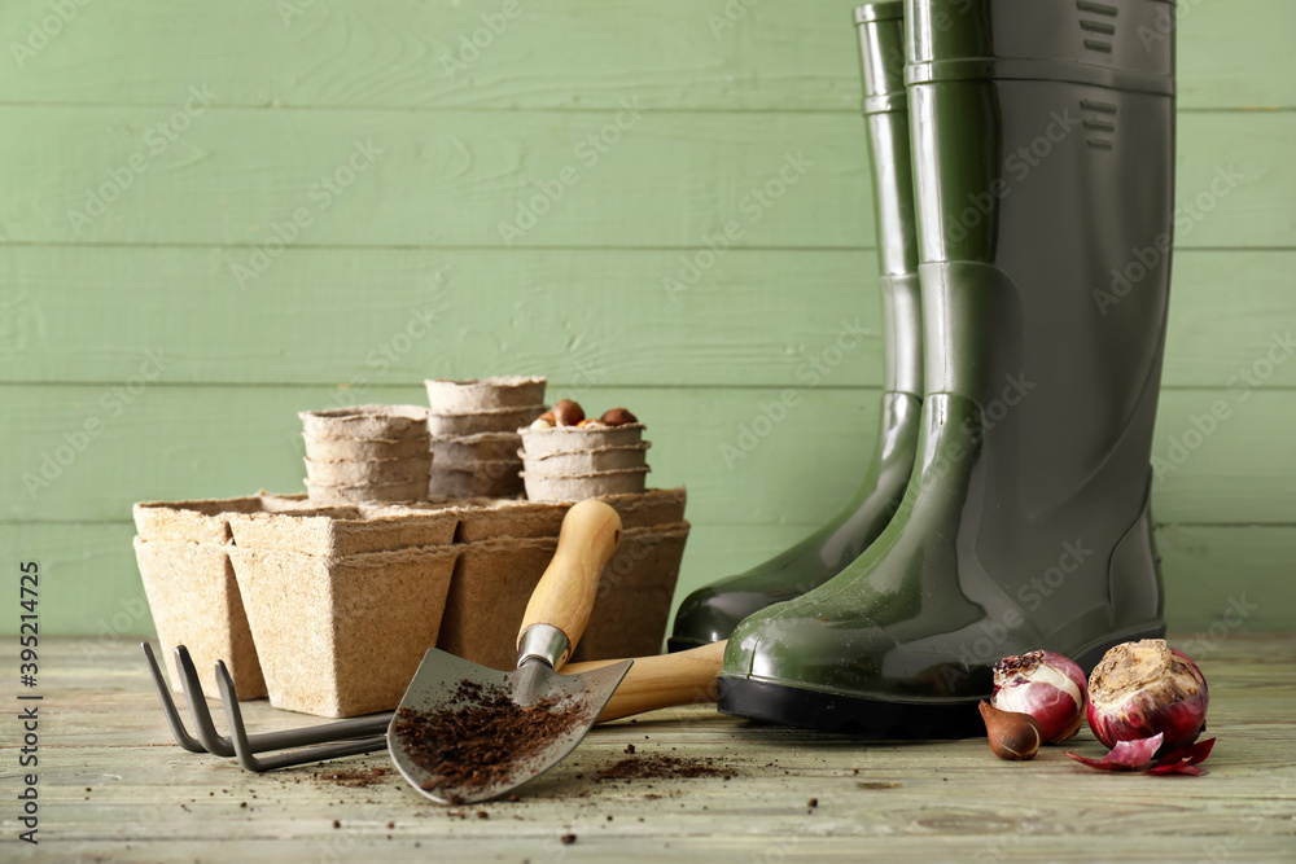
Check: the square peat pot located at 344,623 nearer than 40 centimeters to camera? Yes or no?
no

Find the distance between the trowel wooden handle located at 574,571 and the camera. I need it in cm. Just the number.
71.1

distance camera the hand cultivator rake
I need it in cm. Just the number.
64.0

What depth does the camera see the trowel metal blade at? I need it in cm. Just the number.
65.9

